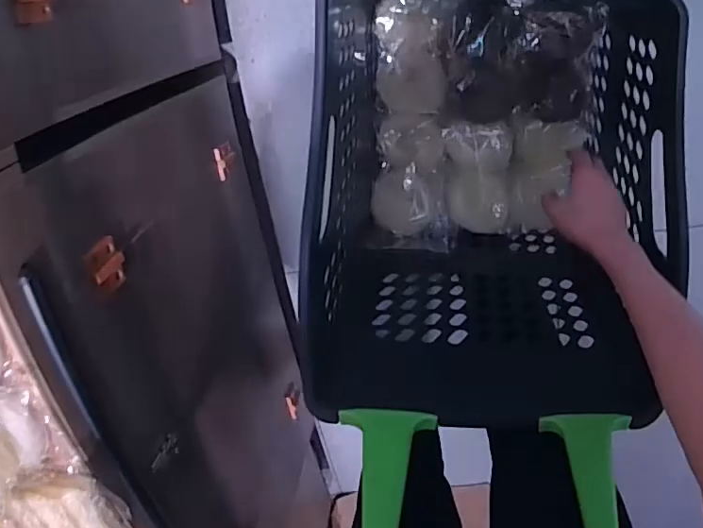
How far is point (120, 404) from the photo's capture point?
1.838 feet

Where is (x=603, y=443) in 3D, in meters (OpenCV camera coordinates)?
(0.252, 0.186, 0.532)

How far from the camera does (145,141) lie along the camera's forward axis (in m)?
0.705

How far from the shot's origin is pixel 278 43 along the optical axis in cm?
104.3

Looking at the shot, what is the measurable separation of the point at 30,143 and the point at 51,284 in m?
0.129

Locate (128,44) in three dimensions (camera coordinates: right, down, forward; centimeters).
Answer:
(-27.7, -26.2, 63.3)

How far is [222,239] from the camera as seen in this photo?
916 millimetres

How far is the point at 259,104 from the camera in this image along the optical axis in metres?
1.111

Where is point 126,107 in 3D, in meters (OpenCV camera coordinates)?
(-0.274, -0.184, 0.646)

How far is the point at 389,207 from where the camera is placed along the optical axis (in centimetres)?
86.2

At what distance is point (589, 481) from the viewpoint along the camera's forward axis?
495mm

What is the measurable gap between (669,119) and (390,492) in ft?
1.538

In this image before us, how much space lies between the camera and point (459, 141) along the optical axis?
827 mm

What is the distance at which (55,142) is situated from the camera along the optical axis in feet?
1.689
